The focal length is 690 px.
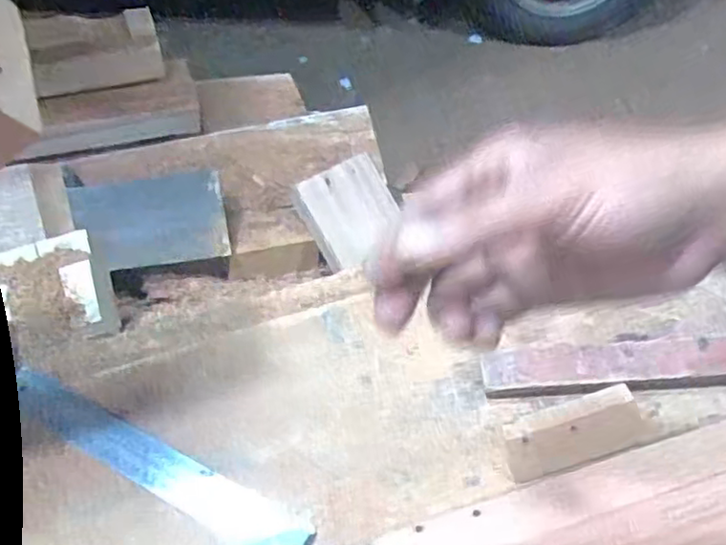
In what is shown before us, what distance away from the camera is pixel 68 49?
2.844ft

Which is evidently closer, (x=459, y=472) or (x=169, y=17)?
(x=459, y=472)

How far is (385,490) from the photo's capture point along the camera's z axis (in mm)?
547

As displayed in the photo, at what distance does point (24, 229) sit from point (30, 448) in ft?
0.862

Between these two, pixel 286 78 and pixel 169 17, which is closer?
pixel 286 78

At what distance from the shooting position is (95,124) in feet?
2.869

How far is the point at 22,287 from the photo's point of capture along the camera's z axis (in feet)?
2.179

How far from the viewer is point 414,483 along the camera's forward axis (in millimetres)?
549

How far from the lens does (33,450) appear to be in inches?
23.14

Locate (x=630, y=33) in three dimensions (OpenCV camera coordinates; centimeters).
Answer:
(87.5, -77.8, 226.4)

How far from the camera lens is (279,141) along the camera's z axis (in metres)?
0.875

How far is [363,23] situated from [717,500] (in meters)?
1.895

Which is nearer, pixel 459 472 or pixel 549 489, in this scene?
pixel 549 489

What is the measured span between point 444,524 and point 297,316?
0.251 metres

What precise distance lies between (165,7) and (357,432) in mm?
1861

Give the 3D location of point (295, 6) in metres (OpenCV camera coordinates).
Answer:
(-0.201, -0.796, 2.074)

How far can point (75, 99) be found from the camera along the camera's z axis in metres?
0.868

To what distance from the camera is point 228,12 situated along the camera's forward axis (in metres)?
2.151

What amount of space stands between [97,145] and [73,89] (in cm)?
7.4

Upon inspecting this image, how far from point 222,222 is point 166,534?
365mm

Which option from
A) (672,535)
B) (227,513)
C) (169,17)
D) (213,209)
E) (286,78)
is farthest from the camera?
(169,17)

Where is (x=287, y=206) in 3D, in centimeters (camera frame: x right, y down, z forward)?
(-9.6, -8.4, 87.8)

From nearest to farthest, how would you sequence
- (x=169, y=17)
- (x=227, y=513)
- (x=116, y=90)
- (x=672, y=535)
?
1. (x=672, y=535)
2. (x=227, y=513)
3. (x=116, y=90)
4. (x=169, y=17)
